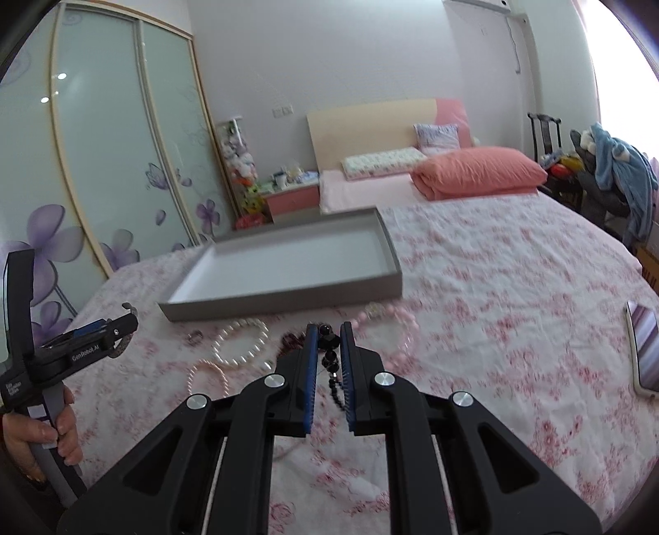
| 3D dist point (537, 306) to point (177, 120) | 84.7 in |
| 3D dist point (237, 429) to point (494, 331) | 9.4 in |
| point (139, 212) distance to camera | 43.2 in |
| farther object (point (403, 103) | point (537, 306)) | point (403, 103) |
